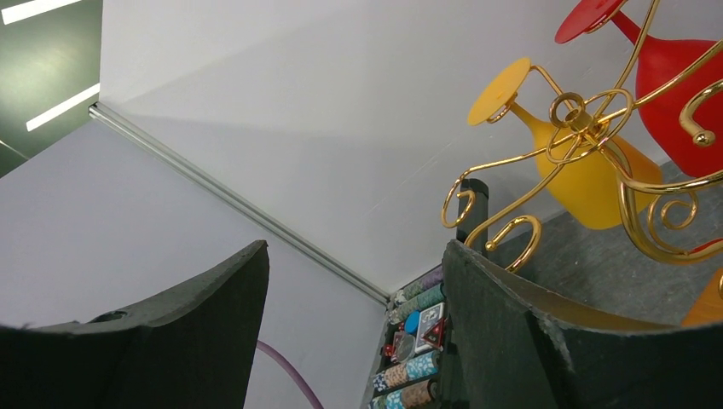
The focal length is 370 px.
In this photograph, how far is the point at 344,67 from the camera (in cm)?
65.6

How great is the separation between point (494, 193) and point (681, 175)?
0.947 ft

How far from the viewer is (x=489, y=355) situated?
9.6cm

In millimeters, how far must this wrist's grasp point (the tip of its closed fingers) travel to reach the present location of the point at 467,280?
49

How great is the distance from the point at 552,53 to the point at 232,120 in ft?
2.10

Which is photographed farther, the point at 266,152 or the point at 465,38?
the point at 266,152

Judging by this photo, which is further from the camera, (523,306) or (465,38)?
(465,38)

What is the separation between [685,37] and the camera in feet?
1.55

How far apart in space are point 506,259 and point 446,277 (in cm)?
64.9

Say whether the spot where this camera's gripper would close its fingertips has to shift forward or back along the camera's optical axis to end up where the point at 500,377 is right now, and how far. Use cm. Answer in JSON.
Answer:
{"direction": "back", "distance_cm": 6.0}

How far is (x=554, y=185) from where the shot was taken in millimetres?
345

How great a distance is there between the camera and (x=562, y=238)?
643mm

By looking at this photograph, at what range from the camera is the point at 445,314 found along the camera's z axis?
702 millimetres

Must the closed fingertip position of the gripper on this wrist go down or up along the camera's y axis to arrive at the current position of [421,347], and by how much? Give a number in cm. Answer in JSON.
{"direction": "down", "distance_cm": 25.0}

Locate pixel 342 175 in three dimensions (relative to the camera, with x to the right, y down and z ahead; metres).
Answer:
(-0.039, -0.070, 0.838)

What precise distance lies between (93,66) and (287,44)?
257.1 centimetres

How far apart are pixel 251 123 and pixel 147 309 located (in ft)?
2.59

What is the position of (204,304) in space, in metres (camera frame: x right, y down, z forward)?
(-0.037, 0.023, 0.086)

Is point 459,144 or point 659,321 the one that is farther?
point 459,144

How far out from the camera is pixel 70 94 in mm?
2474

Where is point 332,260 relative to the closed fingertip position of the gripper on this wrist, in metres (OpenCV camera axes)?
(-0.079, 0.142, 0.925)

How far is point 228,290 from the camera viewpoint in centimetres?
10.2

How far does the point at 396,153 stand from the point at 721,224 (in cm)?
49.4

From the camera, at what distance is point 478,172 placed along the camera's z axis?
2.343ft

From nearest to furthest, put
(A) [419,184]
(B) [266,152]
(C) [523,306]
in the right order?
(C) [523,306], (A) [419,184], (B) [266,152]

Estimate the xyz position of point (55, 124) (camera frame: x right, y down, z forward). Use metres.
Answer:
(-2.071, -0.552, 2.488)

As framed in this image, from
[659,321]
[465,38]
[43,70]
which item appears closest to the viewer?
[659,321]
